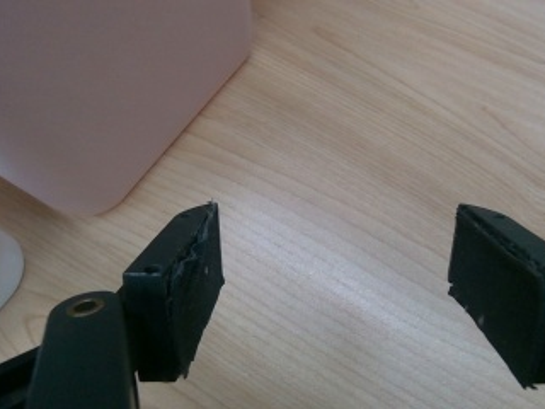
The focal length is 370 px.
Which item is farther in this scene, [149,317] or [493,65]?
[493,65]

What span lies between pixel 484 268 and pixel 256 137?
0.483 ft

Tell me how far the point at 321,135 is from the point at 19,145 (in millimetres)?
136

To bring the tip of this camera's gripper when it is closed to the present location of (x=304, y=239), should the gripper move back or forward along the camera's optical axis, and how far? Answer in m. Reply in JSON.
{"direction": "forward", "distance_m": 0.072}

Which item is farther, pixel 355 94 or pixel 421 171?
pixel 355 94

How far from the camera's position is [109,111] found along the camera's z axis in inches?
6.17

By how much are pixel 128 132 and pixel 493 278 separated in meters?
0.155

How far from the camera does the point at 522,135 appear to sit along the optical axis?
201 millimetres

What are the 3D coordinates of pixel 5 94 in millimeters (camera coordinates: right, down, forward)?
(-81, -34, 120)

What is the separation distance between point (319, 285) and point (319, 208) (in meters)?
0.039

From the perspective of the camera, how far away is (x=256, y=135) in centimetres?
20.7

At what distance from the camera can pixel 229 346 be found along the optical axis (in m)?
0.165

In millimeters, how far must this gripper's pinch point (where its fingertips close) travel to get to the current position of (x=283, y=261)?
72

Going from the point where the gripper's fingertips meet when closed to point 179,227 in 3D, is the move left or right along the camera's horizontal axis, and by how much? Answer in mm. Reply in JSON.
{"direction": "left", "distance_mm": 40}

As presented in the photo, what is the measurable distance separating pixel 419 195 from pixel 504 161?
56 millimetres

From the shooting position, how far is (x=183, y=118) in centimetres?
20.1

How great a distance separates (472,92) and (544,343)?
19.0 centimetres

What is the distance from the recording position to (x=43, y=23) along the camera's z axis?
0.382ft

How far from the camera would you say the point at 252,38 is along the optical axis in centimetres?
23.5

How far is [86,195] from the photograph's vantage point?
0.174 m

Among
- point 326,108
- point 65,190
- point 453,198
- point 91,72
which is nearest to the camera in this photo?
point 91,72

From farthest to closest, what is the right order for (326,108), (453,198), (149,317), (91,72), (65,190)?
(326,108)
(453,198)
(65,190)
(91,72)
(149,317)

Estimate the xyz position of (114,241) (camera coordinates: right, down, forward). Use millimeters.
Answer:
(-76, 18, 187)

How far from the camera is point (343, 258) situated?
17.8 centimetres

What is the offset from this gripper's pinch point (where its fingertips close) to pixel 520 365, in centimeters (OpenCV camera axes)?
(3.1, 2.6, -4.2)

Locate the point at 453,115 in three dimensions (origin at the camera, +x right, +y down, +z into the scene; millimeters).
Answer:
(106, -52, 208)

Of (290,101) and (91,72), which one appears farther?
(290,101)
